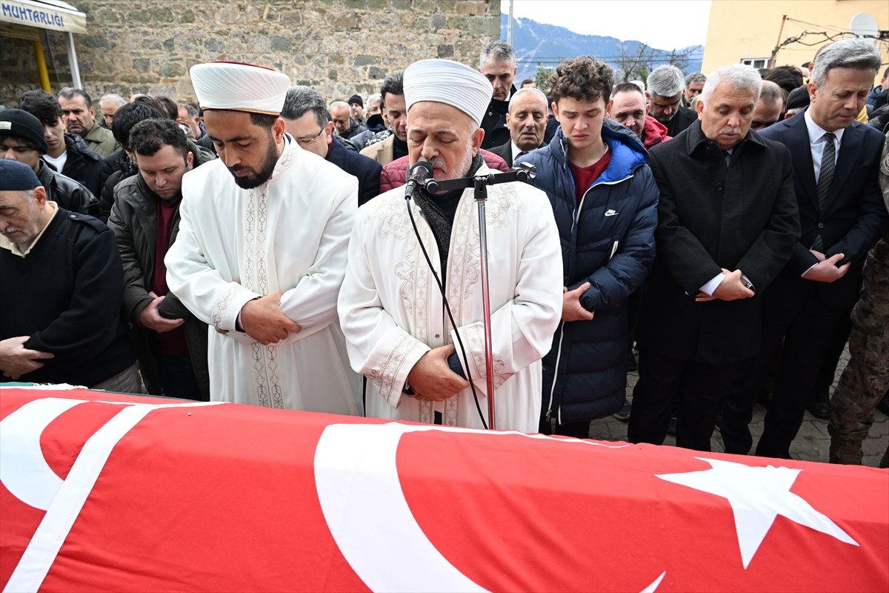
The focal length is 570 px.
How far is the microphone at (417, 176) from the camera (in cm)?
163.3
